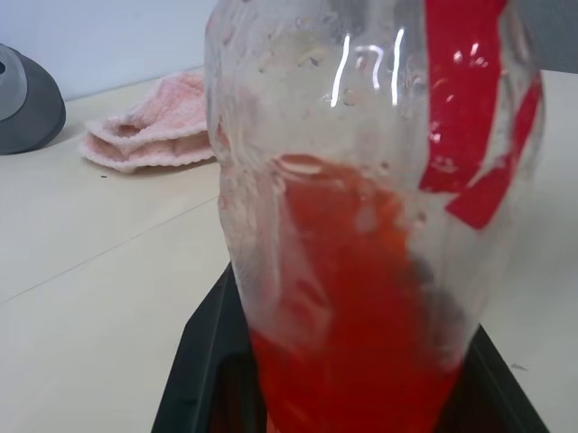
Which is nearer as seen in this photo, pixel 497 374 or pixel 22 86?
pixel 497 374

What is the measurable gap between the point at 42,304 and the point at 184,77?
0.284m

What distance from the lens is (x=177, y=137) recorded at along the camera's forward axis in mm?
331

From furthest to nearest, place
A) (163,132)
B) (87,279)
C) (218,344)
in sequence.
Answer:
(163,132), (87,279), (218,344)

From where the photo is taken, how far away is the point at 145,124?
0.354 m

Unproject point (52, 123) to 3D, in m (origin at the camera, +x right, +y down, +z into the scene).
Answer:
(-0.264, -0.108, 0.395)

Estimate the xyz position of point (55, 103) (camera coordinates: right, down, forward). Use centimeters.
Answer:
(-26.0, -12.9, 39.3)

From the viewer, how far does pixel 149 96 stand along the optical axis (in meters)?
0.366

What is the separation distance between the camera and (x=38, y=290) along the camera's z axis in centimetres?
22.3

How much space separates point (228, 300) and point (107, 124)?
350mm

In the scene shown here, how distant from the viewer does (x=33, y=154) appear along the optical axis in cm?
38.9

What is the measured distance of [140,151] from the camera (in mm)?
330

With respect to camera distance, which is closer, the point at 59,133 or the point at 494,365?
the point at 494,365

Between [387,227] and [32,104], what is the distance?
436 mm

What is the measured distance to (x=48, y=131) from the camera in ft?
1.292

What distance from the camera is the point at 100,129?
0.345 m

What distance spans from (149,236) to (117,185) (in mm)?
98
